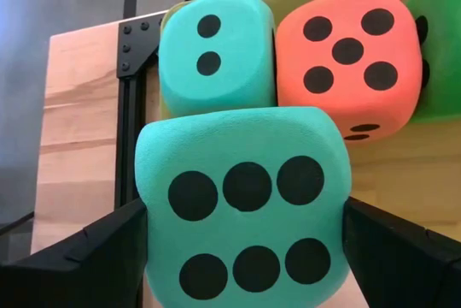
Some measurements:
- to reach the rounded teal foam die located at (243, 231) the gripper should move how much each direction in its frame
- Left by 0.1 inches, down by 0.0 inches and back by 0.6 inches
